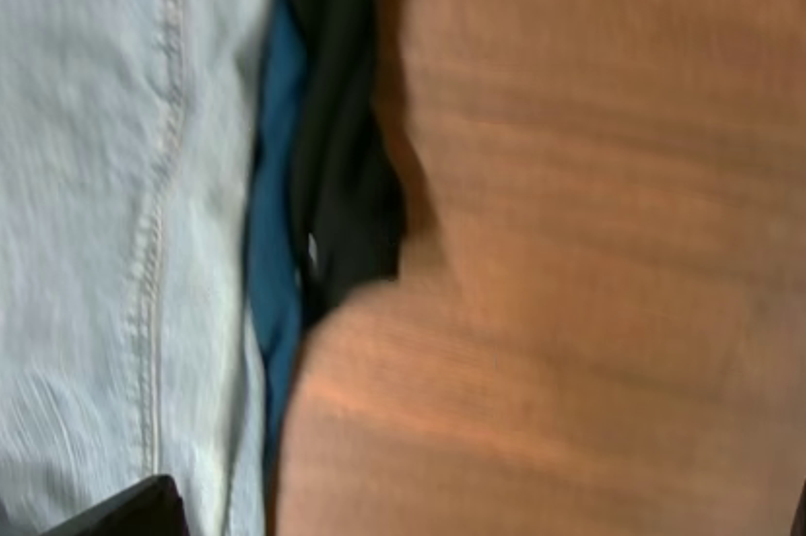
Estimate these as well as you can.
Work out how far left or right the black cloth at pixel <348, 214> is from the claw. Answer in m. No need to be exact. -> left 0.05 metres
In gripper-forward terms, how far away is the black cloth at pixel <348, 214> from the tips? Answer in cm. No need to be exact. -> ~13 centimetres
